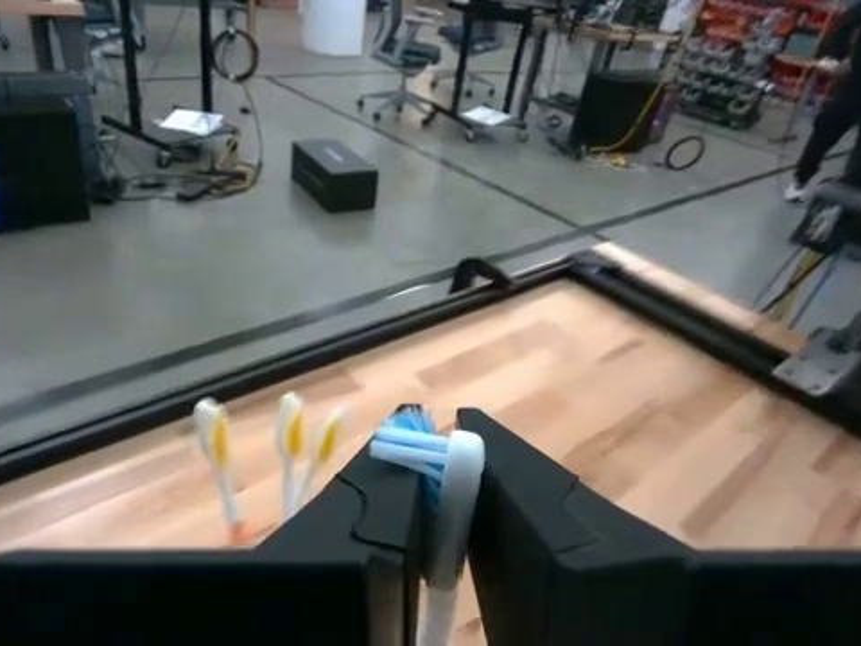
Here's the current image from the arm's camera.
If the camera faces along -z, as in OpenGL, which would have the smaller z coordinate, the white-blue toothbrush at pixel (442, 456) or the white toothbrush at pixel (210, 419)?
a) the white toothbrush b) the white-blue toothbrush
a
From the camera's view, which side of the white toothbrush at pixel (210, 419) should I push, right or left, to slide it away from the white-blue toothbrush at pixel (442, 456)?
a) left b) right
b
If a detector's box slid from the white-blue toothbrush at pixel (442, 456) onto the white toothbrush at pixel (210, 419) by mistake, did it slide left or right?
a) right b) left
b
